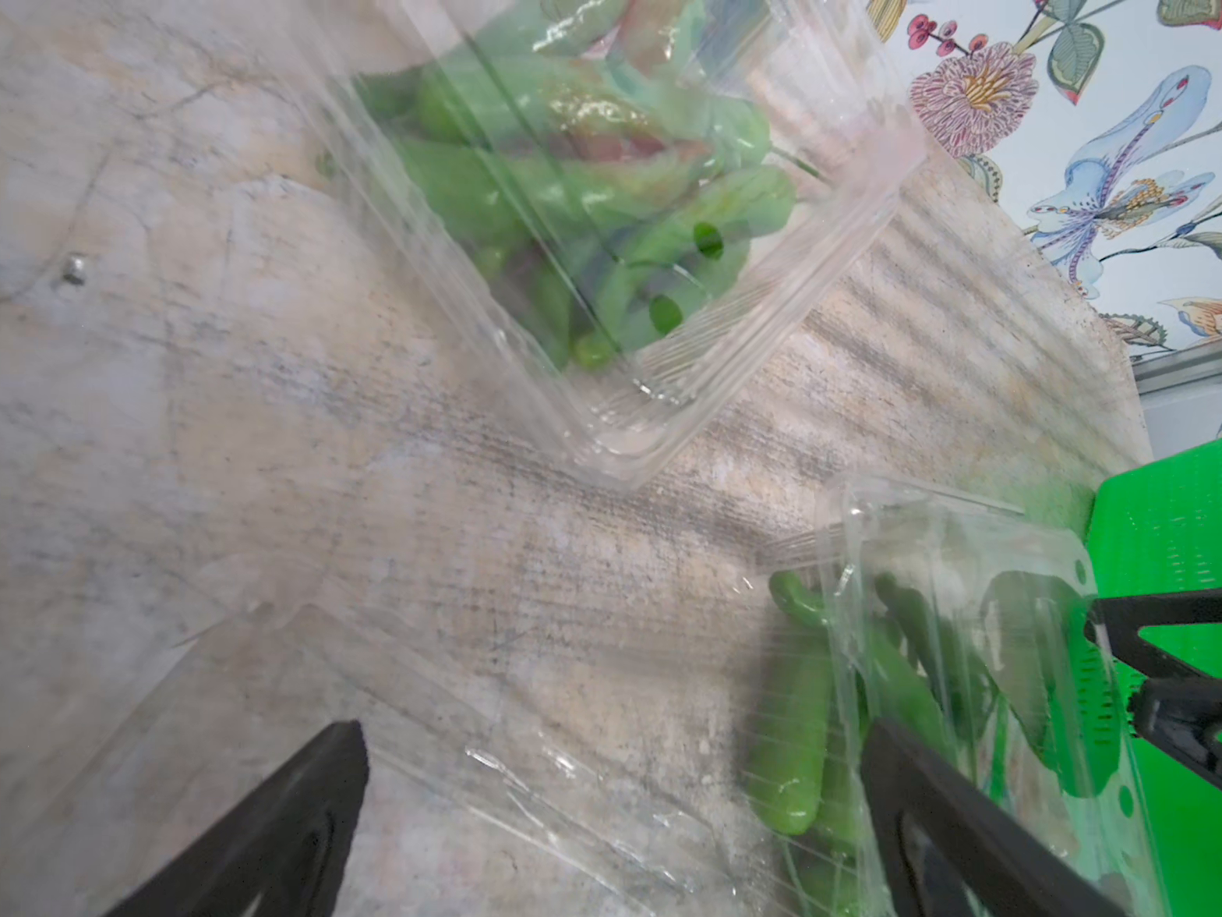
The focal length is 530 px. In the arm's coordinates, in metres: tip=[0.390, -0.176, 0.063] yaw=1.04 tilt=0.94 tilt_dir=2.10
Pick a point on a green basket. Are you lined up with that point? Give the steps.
Green basket: pixel (1209, 518)
Spot straight below the gripper: (505, 718)
Error right in the image ≈ 0.400 m
Error up in the image ≈ 0.081 m
Image right, in the arm's axes = (cos(yaw), sin(yaw)) = (cos(1.04), sin(1.04)) = (0.506, 0.862)
Image up, in the arm's axes = (-sin(yaw), cos(yaw)) = (-0.862, 0.506)
Move = error right × image right + error up × image up = 0.400 × (0.506, 0.862) + 0.081 × (-0.862, 0.506) = (0.133, 0.386) m
Goal = tip + move = (0.390, -0.176) + (0.133, 0.386) = (0.523, 0.210) m
Length of the move = √(0.133² + 0.386²) = 0.408 m
Lined up (within 0.02 m)? 0.408 ≥ 0.02, so no
